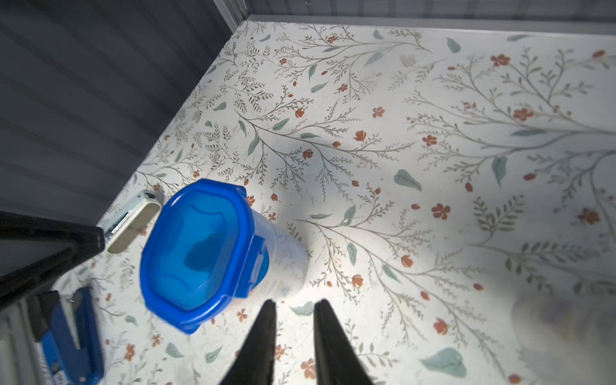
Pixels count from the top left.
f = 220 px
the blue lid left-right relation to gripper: left
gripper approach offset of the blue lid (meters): 0.042
